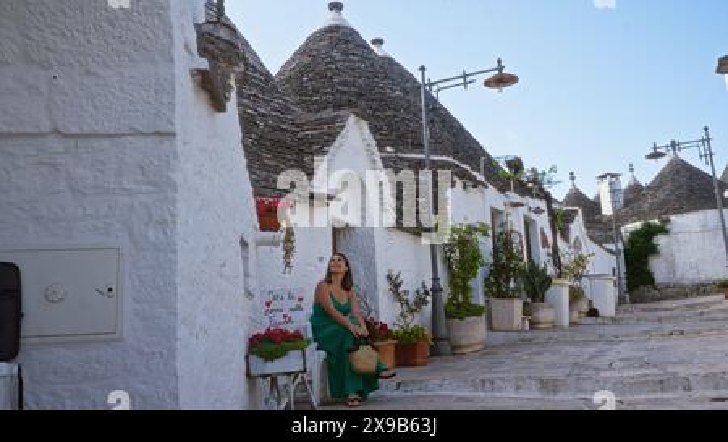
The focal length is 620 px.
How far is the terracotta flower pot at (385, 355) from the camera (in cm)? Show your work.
Edges: (391, 339), (391, 369)
Physical size ≈ 32.8 cm
Size in the image = 369 - 339 = 30 px
Distance = focal length · physical size / size in the image = 620 · 32.8 / 30 = 677.9 cm
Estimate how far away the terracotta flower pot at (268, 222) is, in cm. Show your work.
Edges: (258, 223), (280, 223)
Physical size ≈ 17.9 cm
Size in the image = 280 - 258 = 22 px
Distance = focal length · physical size / size in the image = 620 · 17.9 / 22 = 504.5 cm
